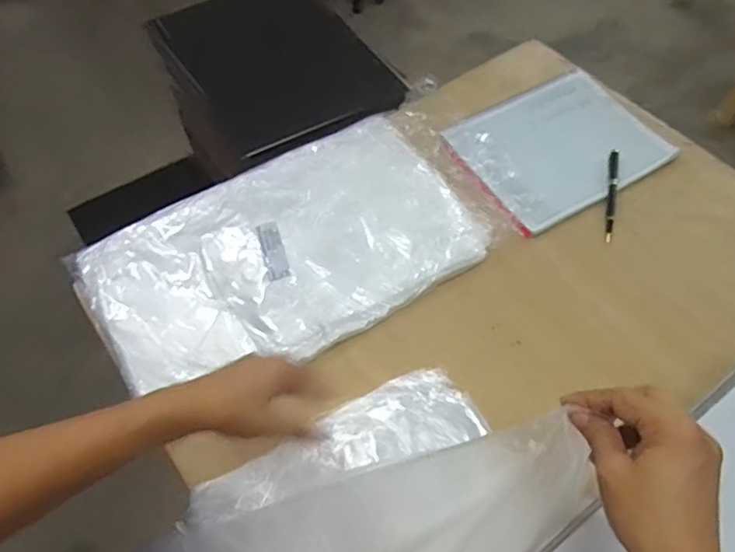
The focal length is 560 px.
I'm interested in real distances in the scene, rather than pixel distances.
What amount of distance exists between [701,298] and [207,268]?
623 millimetres

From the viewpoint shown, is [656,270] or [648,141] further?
[648,141]

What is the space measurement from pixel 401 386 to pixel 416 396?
0.062 feet

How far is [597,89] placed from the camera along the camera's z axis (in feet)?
3.017

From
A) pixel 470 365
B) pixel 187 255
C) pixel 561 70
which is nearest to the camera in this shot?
pixel 470 365

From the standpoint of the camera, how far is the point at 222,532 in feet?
1.702

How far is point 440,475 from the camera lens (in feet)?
1.357

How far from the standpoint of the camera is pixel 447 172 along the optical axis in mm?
806

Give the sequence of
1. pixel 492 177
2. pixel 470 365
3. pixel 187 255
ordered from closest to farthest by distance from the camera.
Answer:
pixel 470 365
pixel 187 255
pixel 492 177

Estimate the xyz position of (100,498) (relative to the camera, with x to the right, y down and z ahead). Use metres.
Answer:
(-0.693, 0.578, 1.456)

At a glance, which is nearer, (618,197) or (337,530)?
(337,530)

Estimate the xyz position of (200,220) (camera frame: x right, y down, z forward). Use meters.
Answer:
(-0.221, -0.074, 0.745)

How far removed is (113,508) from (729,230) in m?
1.493

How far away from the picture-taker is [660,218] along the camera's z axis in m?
0.775

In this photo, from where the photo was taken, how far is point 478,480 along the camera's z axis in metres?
0.400

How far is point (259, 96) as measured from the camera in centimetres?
172.1

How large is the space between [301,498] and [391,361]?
0.216 metres

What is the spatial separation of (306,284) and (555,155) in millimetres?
421

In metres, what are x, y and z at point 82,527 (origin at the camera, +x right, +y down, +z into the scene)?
(-0.730, 0.645, 1.439)

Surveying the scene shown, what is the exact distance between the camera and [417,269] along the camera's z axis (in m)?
0.706

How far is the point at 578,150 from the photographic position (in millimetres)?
836

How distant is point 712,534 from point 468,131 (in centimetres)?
64.7
